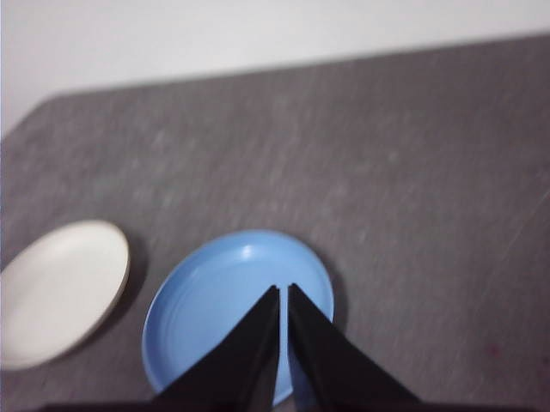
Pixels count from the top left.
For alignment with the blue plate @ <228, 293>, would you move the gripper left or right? left
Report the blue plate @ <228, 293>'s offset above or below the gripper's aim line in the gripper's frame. 176 mm down
